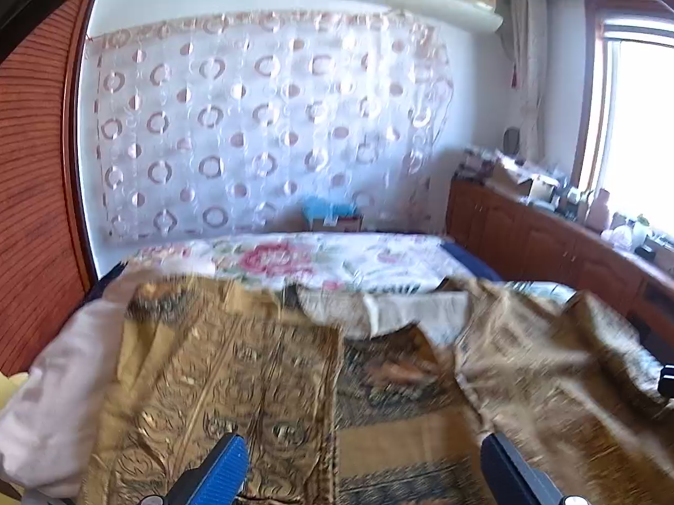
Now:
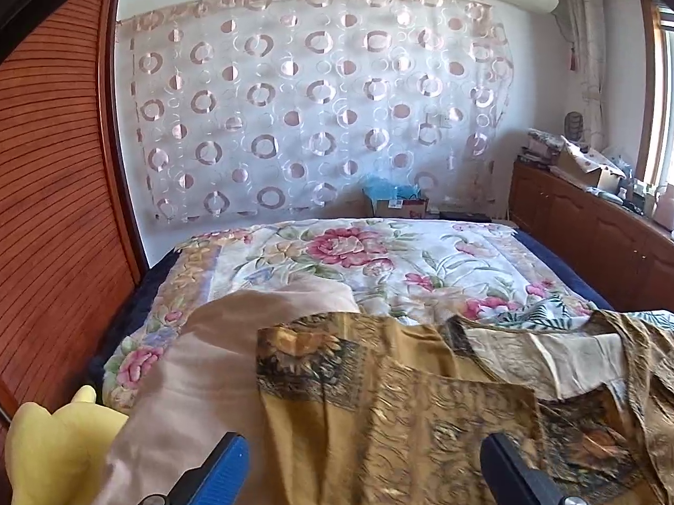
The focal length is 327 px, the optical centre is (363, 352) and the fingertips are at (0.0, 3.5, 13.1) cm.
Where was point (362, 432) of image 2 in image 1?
[178, 341]
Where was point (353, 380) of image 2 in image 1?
[182, 312]
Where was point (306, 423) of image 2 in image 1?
[144, 335]
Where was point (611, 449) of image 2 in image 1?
[415, 376]
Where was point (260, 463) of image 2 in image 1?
[113, 359]
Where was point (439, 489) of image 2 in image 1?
[229, 388]
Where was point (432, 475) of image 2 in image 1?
[227, 378]
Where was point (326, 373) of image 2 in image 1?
[166, 308]
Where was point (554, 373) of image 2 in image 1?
[373, 319]
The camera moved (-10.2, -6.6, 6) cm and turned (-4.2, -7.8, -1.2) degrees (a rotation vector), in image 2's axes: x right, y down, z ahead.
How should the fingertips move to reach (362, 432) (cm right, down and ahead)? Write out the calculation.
In image 1: (178, 341)
Lens distortion: too large to triangulate
Estimated depth ≈ 16.3 cm
Right of the camera = (x - centre x) · depth / focal length = (362 - 363) · 16.3 / 327 = 0.0 cm
Down from the camera = (y - centre y) · depth / focal length = (432 - 352) · 16.3 / 327 = 4.0 cm
From the fingertips = (right, down, depth) - fingertips = (0.0, 4.0, 16.3) - (0.0, 3.5, 13.1) = (0.0, 0.5, 3.2) cm
Would closing now pinch that exact spot? no
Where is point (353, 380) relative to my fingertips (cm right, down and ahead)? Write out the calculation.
In image 1: (182, 312)
Lens distortion: too large to triangulate
Estimated depth ≈ 18.0 cm
Right of the camera = (x - centre x) · depth / focal length = (353 - 363) · 18.0 / 327 = -0.6 cm
Down from the camera = (y - centre y) · depth / focal length = (380 - 352) · 18.0 / 327 = 1.5 cm
From the fingertips = (right, down, depth) - fingertips = (-0.6, 1.5, 18.0) - (0.0, 3.5, 13.1) = (-0.6, -2.0, 4.9) cm
Would closing now pinch that exact spot? no
